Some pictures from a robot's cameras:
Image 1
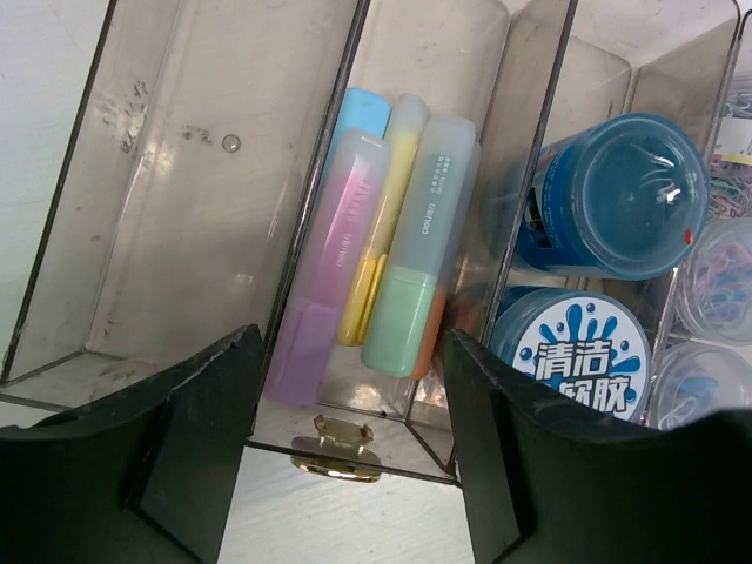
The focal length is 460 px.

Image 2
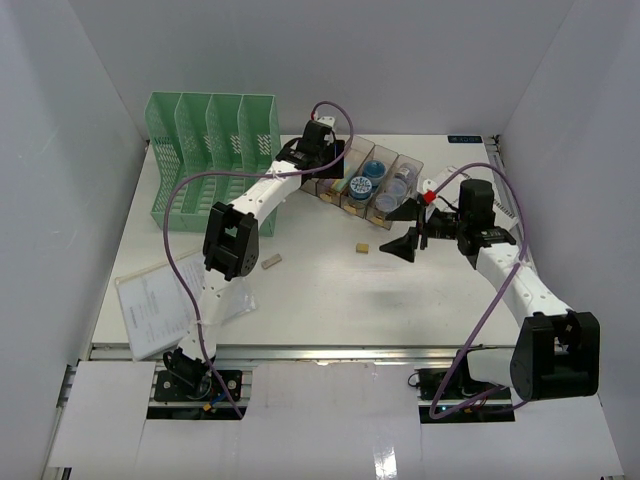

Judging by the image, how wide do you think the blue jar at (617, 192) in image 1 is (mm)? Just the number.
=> 66
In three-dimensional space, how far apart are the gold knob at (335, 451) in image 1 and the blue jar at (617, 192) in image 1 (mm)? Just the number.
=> 144
